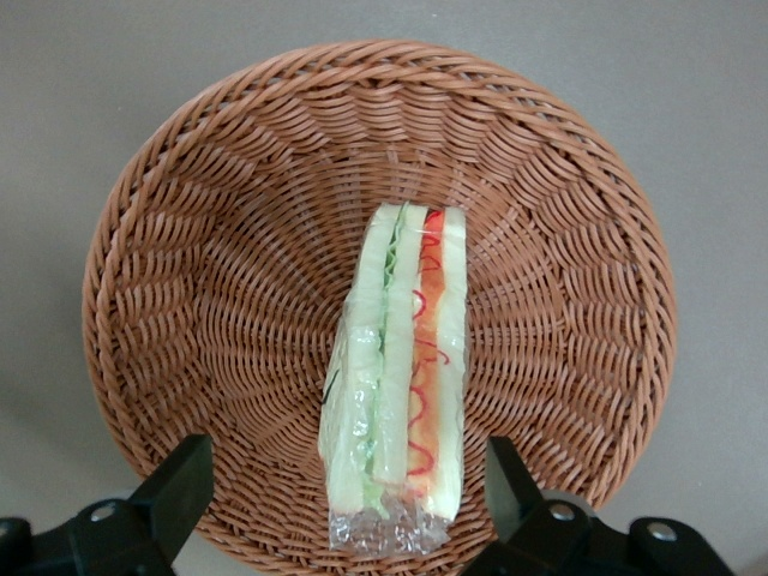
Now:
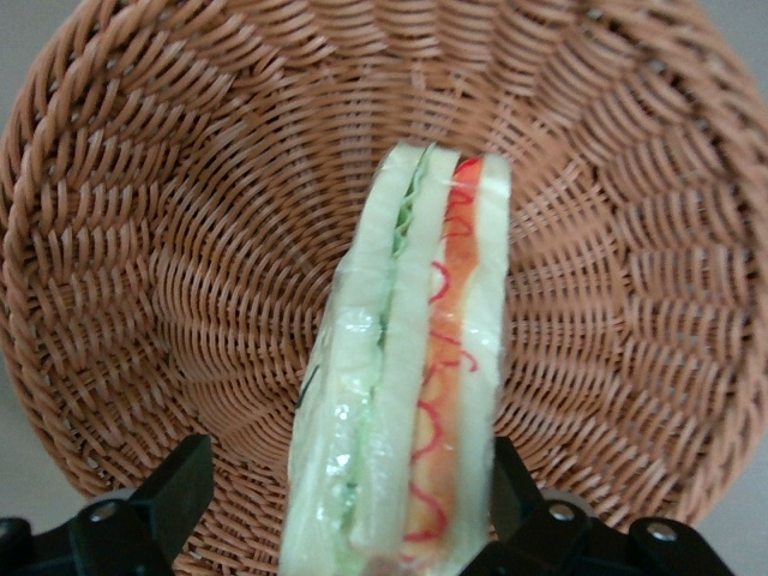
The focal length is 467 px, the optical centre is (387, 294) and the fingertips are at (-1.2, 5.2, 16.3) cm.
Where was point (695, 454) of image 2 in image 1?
[622, 417]
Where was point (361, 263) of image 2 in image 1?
[363, 295]
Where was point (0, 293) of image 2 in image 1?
[92, 337]
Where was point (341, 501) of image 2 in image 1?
[364, 453]
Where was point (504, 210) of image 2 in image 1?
[462, 248]
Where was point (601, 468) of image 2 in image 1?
[560, 438]
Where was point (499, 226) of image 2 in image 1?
[459, 260]
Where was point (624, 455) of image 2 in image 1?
[575, 426]
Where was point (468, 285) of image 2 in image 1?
[439, 304]
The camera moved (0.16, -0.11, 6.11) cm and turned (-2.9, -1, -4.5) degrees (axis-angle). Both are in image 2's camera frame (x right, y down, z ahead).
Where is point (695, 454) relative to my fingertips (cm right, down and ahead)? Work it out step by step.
Match in image 1: (622, 417)
Lens distortion: small
Corrected for the turn = (622, 417) rotated by (2.9, 1, 4.5) degrees = (620, 411)
Disparity in x = 620 - 695 = -75 px
Pixels from centre = 620 - 387 = 233 px
Depth = (focal length * move right - pixels from centre * move ahead) / disparity = (467 * 0.16 - 233 * 6.11) / (-75) = (74.72 - 1423.63) / (-75) = -1348.91 / (-75) = 18.0 cm
Right of the camera = (x - centre x) * depth / focal length = (695 - 387) * 18.0 / 467 = 11.9 cm
Down from the camera = (y - centre y) * depth / focal length = (454 - 294) * 18.0 / 467 = 6.2 cm
Offset = (right, down, depth) - fingertips = (11.9, 6.2, 18.0) - (-1.2, 5.2, 16.3) = (13.1, 1.0, 1.7) cm
Between the fingers? no
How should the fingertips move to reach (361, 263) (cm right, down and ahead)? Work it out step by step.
Match in image 1: (363, 295)
Lens distortion: small
Corrected for the turn = (363, 295) rotated by (2.9, 1, 4.5) degrees = (372, 270)
Disparity in x = 372 - 361 = 11 px
Pixels from centre = 372 - 387 = -15 px
Depth = (focal length * move right - pixels from centre * move ahead) / disparity = (467 * 0.16 - (-15) * 6.11) / 11 = (74.72 - (-91.65)) / 11 = 166.37 / 11 = 15.1 cm
Right of the camera = (x - centre x) * depth / focal length = (361 - 387) * 15.1 / 467 = -0.8 cm
Down from the camera = (y - centre y) * depth / focal length = (263 - 294) * 15.1 / 467 = -1.0 cm
Offset = (right, down, depth) - fingertips = (-0.8, -1.0, 15.1) - (-1.2, 5.2, 16.3) = (0.4, -6.2, -1.2) cm
Between the fingers? no
